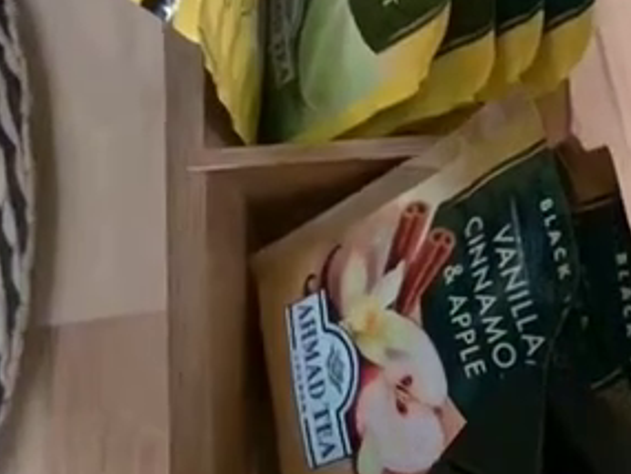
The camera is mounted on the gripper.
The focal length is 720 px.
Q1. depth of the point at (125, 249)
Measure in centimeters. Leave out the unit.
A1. 19.9

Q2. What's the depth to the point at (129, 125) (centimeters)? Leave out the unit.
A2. 20.6

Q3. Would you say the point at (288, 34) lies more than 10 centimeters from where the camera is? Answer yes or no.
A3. yes

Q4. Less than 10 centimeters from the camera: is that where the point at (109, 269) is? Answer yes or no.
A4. no

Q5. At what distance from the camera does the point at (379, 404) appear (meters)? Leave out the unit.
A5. 0.122

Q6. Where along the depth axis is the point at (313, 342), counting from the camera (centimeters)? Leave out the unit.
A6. 13.4

